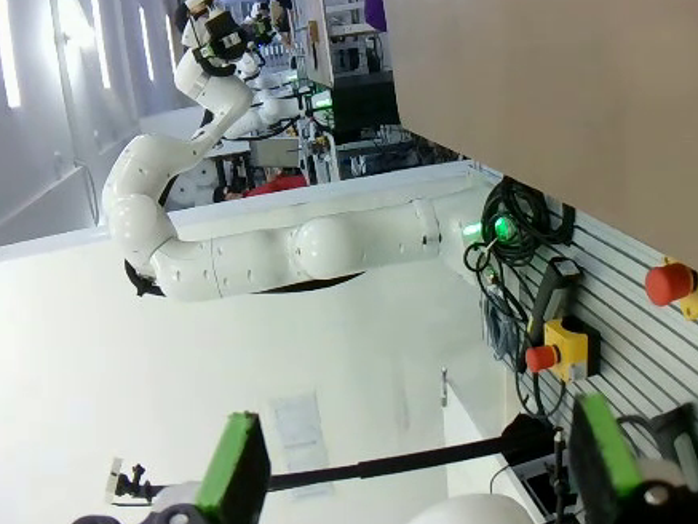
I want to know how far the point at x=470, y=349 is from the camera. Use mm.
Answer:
Depth: 1571mm.
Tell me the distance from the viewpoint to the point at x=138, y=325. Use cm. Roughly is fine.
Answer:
That's 151cm.
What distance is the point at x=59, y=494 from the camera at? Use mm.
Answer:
The camera is 1591mm from the point at x=59, y=494.
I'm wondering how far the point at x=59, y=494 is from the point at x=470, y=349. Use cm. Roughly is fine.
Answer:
I get 134cm.
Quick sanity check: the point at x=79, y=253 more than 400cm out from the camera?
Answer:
No
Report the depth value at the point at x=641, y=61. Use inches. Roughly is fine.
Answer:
The point at x=641, y=61 sits about 18in away.
